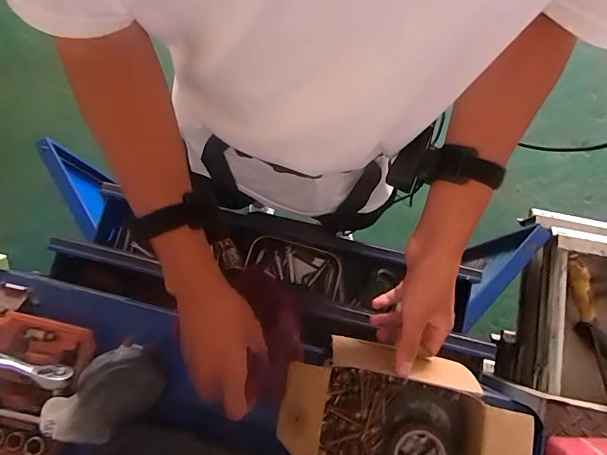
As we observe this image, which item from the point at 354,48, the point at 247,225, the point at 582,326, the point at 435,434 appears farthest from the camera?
the point at 582,326

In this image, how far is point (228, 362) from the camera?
401 mm

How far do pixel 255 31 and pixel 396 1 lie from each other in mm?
94

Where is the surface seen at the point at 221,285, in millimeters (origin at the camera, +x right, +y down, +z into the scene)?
(-82, 58, 406)

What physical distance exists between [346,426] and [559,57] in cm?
41.3

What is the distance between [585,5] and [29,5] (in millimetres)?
390

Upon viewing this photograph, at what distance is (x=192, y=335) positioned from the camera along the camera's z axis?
1.281 feet

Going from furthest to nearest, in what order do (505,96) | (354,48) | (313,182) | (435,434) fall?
(313,182) > (435,434) > (505,96) > (354,48)

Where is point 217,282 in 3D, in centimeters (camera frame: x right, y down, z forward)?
(-8.6, 5.5, 40.4)

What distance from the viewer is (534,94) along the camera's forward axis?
0.38m

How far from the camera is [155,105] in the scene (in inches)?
14.50

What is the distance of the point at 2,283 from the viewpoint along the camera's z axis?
1.620ft

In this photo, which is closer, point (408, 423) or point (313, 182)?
point (408, 423)

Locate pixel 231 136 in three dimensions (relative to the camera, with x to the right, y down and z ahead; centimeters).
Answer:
(-8.0, -10.0, 44.6)

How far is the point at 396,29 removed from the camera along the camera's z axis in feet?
0.82

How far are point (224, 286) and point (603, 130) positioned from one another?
1.75 meters

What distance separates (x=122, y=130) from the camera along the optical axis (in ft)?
1.18

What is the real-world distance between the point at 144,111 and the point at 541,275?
2.407ft

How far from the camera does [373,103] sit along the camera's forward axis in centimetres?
31.6

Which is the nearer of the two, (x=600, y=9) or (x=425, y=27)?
(x=425, y=27)

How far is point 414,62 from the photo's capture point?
0.27 m

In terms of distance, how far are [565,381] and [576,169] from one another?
1153 mm
